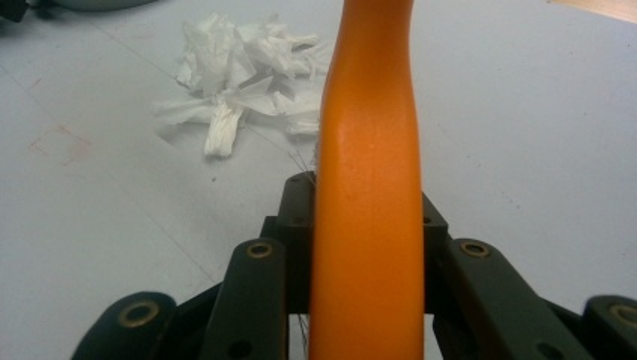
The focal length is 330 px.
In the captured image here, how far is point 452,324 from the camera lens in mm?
71

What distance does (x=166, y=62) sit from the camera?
298mm

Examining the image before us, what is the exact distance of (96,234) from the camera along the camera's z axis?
202mm

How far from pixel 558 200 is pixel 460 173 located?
0.059 metres

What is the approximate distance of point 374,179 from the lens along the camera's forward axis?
0.071 meters

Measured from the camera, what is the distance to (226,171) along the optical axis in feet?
0.735

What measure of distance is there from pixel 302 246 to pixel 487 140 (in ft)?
0.650

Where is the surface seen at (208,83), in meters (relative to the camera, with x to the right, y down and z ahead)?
(-0.086, -0.076, 0.256)

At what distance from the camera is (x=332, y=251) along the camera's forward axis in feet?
0.222

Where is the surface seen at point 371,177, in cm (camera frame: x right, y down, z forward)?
(1.2, 0.0, 7.1)

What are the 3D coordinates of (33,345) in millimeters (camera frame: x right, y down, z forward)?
(-147, 86, 168)

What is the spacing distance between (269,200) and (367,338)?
6.03 inches

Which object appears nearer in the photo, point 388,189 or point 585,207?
point 388,189

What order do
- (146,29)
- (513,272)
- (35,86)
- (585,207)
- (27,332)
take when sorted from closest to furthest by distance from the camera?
(513,272) < (27,332) < (585,207) < (35,86) < (146,29)

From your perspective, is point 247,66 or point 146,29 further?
point 146,29

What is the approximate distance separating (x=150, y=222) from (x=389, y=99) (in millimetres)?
183

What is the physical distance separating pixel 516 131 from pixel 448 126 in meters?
0.047

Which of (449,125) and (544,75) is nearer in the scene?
(449,125)

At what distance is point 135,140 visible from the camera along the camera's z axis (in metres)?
0.245

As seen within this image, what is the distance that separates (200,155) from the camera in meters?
0.234

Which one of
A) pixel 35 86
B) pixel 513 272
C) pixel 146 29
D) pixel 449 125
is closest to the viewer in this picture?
pixel 513 272

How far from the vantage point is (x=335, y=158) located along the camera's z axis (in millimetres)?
73

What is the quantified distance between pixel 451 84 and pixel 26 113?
34.9cm
